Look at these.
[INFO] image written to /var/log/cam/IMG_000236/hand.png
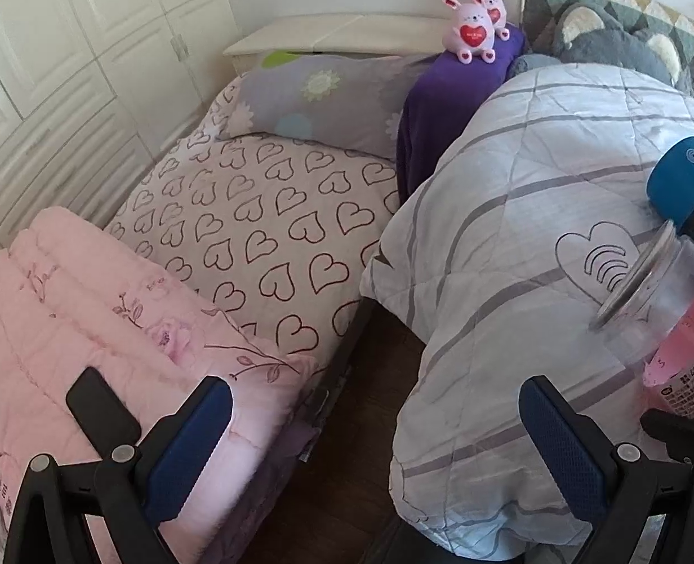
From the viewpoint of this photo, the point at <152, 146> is 140.2 cm away.
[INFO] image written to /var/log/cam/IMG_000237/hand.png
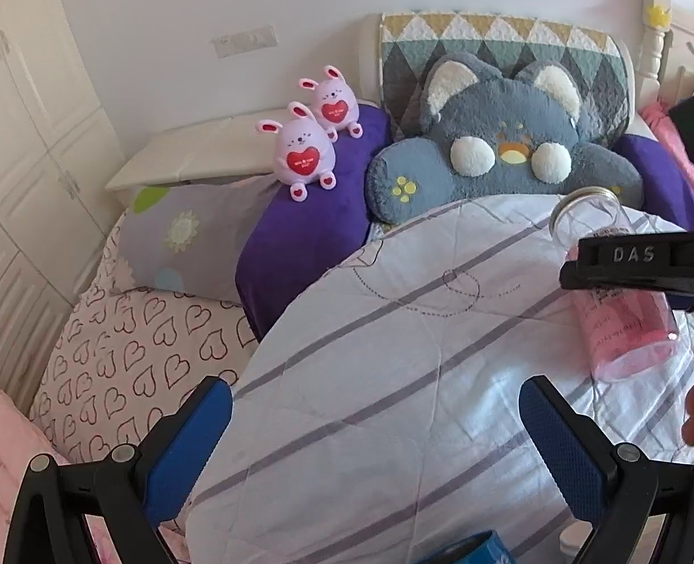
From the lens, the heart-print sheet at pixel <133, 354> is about 81.6 cm away.
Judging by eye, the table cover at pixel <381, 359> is 22.9 cm from the camera.
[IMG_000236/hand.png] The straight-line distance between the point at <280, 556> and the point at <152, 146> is 171.6 cm.
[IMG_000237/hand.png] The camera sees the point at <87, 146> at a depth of 125.7 cm.
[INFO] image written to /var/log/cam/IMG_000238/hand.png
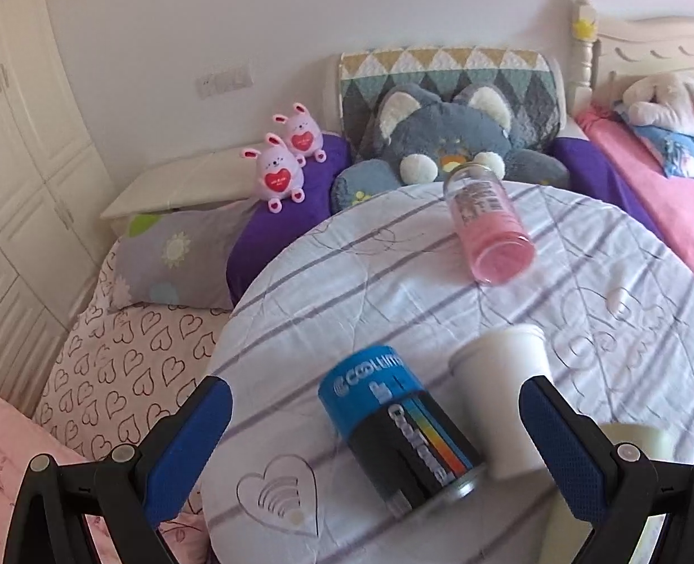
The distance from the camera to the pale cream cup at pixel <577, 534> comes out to 11.8 cm.
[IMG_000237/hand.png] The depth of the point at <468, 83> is 64.1 cm.
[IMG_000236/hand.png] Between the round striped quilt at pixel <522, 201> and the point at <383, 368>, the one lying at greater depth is the point at <383, 368>.
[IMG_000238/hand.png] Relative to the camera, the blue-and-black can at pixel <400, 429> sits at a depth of 18.2 cm.
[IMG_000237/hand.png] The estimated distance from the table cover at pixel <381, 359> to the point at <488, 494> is 11.4 cm.
